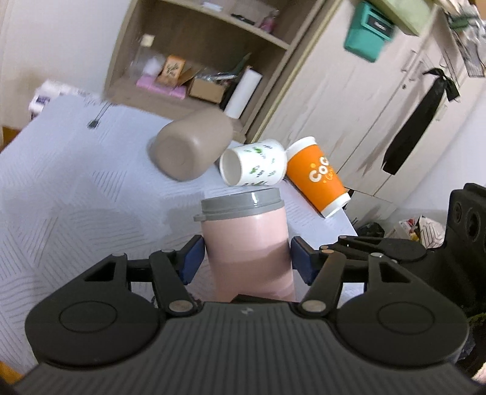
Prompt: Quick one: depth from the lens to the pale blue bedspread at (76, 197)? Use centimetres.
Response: 18.0

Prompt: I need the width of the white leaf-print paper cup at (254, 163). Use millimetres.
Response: 59

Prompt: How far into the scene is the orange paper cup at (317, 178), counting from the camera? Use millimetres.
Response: 370

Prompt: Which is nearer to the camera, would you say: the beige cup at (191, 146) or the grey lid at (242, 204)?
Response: grey lid

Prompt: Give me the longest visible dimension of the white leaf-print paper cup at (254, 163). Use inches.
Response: 4.0

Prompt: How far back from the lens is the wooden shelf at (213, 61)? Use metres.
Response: 0.792

